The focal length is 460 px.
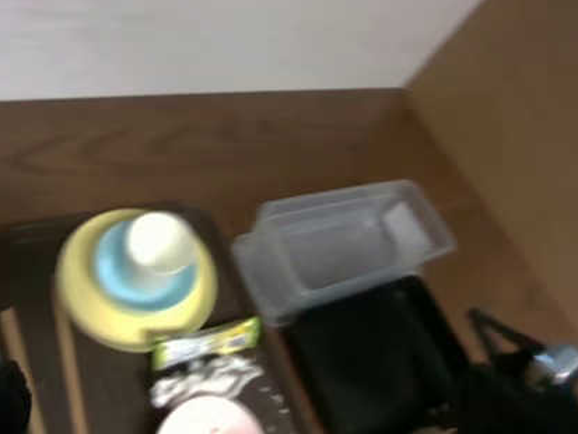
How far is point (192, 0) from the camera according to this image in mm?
607

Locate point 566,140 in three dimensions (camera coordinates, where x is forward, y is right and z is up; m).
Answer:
(0.896, 0.504, 0.139)

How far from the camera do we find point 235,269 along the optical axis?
616 millimetres

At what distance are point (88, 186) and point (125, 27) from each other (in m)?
0.22

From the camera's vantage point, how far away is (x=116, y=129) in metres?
0.66

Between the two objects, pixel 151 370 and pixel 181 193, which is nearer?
pixel 151 370

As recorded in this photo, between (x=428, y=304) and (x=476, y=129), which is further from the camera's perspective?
(x=476, y=129)

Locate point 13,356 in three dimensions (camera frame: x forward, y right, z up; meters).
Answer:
(0.427, -0.280, -0.142)

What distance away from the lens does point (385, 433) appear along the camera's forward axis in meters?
0.60

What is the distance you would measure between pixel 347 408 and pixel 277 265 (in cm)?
20.7

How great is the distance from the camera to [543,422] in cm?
7.3

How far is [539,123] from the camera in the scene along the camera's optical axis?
3.030ft

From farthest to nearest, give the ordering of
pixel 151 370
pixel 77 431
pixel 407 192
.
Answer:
pixel 407 192, pixel 151 370, pixel 77 431

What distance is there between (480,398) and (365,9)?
82.4 cm

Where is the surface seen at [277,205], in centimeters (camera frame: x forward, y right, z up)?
(59.6, -1.7, 1.5)

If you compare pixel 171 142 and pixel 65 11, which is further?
pixel 171 142

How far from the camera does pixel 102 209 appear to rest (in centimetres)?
57.2

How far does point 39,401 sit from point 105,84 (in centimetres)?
44.9

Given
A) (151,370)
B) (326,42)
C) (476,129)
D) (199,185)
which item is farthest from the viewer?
(476,129)

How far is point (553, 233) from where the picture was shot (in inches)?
36.85

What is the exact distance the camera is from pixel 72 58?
0.58 metres

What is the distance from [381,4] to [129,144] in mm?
503

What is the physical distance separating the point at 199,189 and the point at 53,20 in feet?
0.95
